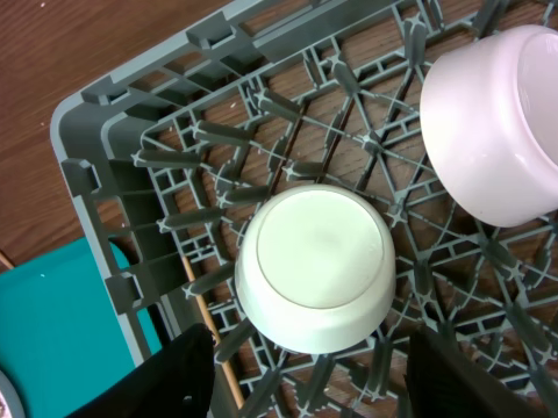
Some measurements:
**Question:** Point [128, 143] and point [427, 122]: which is further from the camera?
a) point [128, 143] b) point [427, 122]
**Answer:** a

**Question:** Depth difference? point [13, 174] vs. point [523, 258].
a) 10.2 in b) 14.8 in c) 4.9 in d) 7.1 in
**Answer:** d

**Question:** Please report the distance between the lens and point [483, 142].
a) 2.1 in b) 7.1 in c) 13.2 in d) 3.9 in
**Answer:** b

**Question:** am i right that point [495, 184] is further from camera than point [421, 57]
a) Yes b) No
**Answer:** b

**Question:** For the log: distance between point [128, 143] and point [421, 57]?
a) 10.3 in b) 23.6 in c) 15.6 in d) 35.8 in
**Answer:** a

**Question:** How far apart, point to point, are point [427, 122] and point [483, 142]?
a) 2.0 in b) 3.2 in c) 1.3 in d) 4.9 in
**Answer:** c

